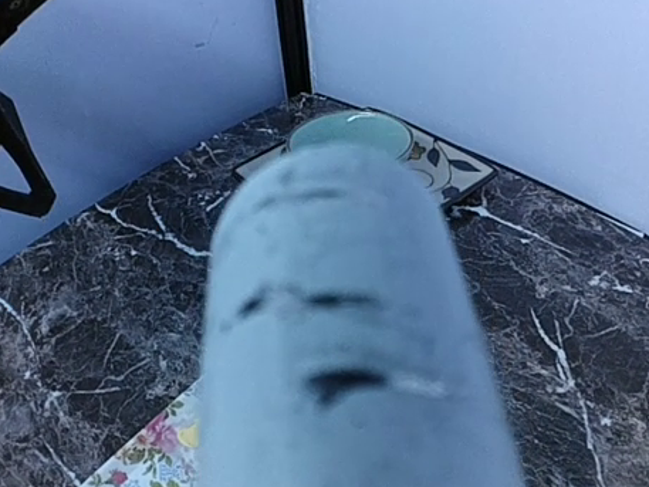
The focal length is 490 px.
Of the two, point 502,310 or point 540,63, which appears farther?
point 540,63

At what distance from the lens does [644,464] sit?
0.847ft

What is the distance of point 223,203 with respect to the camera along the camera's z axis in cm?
51.4

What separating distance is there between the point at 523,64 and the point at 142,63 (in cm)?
45.3

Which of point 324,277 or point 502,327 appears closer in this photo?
point 324,277

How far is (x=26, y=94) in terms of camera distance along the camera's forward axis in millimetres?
472

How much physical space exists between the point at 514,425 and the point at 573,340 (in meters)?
0.095

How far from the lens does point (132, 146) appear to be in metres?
0.604

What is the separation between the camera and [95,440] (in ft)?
1.025

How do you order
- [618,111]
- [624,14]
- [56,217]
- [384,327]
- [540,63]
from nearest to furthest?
[384,327], [624,14], [618,111], [540,63], [56,217]

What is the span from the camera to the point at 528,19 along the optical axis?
1.438 feet

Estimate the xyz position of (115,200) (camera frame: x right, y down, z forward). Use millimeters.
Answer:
(-248, -53, 543)

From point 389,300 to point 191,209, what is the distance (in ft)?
1.504

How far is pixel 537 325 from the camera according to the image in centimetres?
35.9

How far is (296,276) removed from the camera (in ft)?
0.286

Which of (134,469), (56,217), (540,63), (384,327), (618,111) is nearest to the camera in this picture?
(384,327)

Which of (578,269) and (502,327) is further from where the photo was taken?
(578,269)

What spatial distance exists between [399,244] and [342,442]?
1.58 inches

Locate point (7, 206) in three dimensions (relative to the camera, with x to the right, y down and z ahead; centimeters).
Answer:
(-18.6, -2.4, 24.4)

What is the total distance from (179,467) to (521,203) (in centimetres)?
40.2

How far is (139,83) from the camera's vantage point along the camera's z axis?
22.58 inches

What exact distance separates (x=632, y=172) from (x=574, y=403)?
0.272 meters

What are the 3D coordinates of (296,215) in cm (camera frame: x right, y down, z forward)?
(-0.6, -0.6, 9.7)
